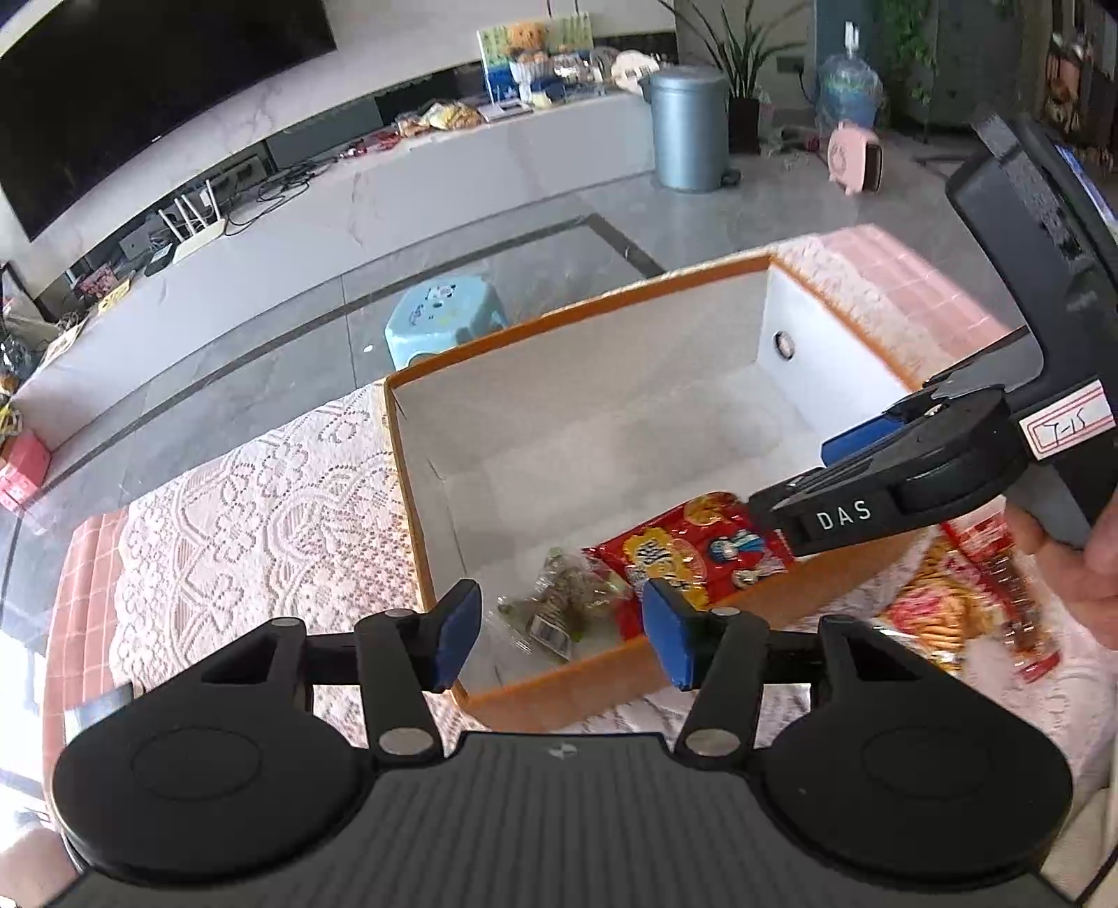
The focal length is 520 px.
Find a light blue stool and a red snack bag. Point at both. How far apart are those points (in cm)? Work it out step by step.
Light blue stool: at (446, 317), depth ~ 96.2 cm
Red snack bag: at (689, 545), depth ~ 30.7 cm
Difference in the image plane ~ 44.9 cm
Depth difference = 96.2 - 30.7 = 65.5 cm
Straight-line distance = sqrt(difference in the image plane**2 + depth difference**2) = sqrt(44.9**2 + 65.5**2) = 79.4 cm
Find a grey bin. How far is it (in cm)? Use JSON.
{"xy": [682, 129], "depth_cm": 130.2}
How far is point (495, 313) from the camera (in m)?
1.028
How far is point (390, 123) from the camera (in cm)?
137.8
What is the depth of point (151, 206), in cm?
113.1
